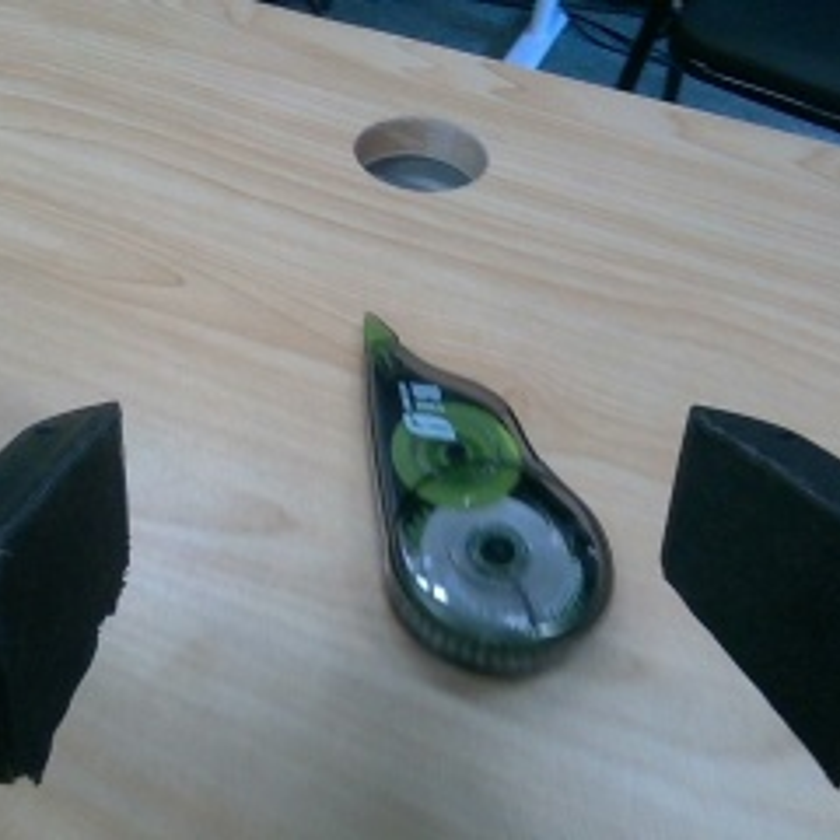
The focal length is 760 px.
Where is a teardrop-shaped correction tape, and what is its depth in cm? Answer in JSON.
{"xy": [495, 537], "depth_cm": 16.6}
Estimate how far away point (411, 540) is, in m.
0.168
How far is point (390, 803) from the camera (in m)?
0.145
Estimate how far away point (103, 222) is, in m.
0.252
